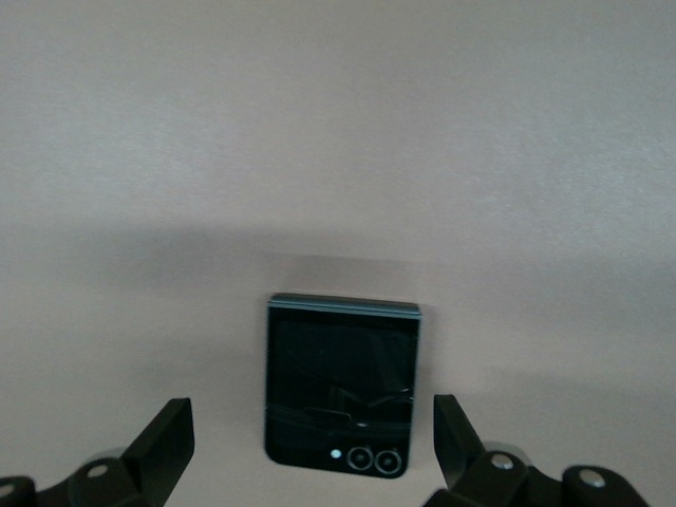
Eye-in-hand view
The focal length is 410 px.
The camera sees the black folded phone located at [340, 374] at a depth of 19.2 cm.
Judging by eye, the surface at [404, 287] is 19.8 cm from the camera.
Measured from the camera, the surface at [586, 348] is 19.1 cm away.
From the lens, the surface at [491, 462] is about 10.4 cm away.
